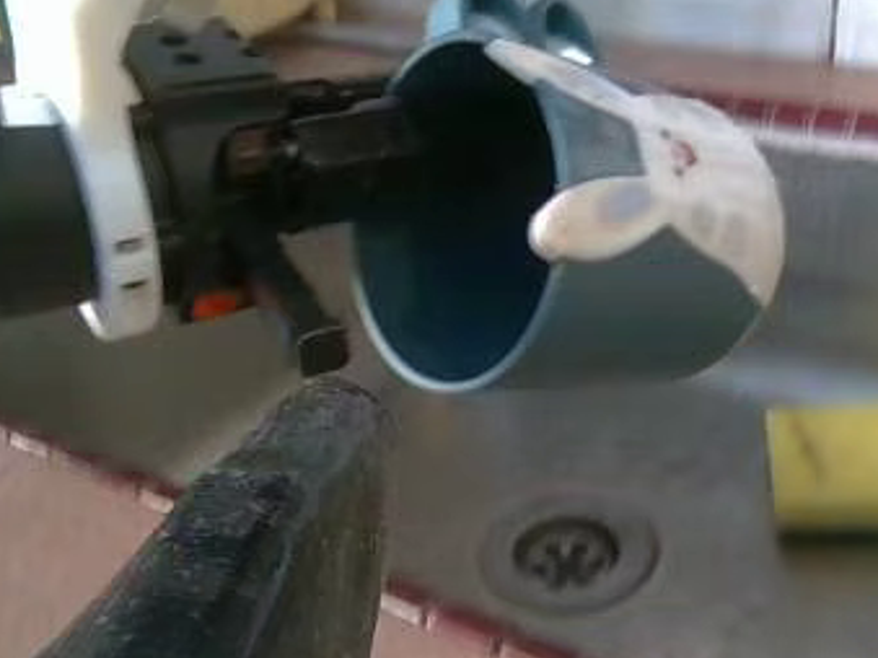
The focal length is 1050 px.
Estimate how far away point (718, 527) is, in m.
0.50
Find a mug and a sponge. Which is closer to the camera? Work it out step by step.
Mug: pixel (594, 234), depth: about 22.6 cm
Sponge: pixel (840, 459), depth: about 48.9 cm
Depths: 22.6 < 48.9
Closer: mug
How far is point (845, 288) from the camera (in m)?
0.51
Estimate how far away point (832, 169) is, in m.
0.48
